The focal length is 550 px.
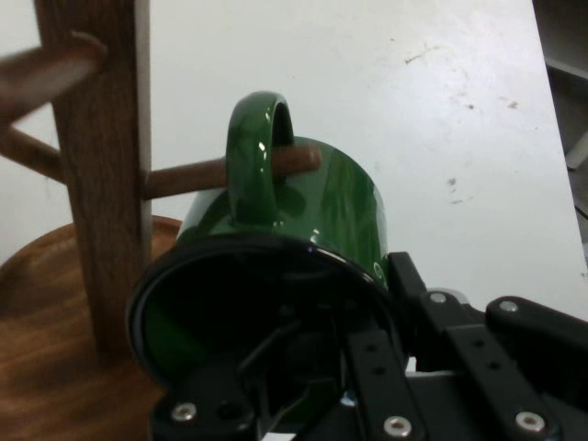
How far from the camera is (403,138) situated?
456mm

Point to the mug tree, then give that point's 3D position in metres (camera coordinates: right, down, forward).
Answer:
(102, 138), at (-0.057, -0.024, 0.166)

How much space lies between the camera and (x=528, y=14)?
63.4 cm

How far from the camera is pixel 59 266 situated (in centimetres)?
29.2

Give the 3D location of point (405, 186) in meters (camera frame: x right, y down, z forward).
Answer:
(0.085, -0.026, 0.426)

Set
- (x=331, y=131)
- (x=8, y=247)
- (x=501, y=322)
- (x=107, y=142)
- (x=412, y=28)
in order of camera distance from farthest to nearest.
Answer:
(x=412, y=28) > (x=331, y=131) > (x=8, y=247) > (x=107, y=142) > (x=501, y=322)

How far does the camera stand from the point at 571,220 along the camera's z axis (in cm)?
45.0

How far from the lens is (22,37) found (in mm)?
407

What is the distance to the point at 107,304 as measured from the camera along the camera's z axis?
22.5 centimetres

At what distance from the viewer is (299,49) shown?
48.8 centimetres

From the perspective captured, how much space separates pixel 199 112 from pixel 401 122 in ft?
0.55

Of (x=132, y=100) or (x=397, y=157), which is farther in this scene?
(x=397, y=157)

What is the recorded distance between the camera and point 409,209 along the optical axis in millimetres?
413

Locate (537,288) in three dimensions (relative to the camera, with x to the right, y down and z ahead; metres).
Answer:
(0.173, 0.049, 0.400)

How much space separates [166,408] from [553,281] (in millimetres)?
364

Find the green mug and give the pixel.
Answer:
(311, 203)

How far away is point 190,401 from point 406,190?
33.2cm

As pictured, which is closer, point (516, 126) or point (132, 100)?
point (132, 100)

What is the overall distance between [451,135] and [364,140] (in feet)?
0.28
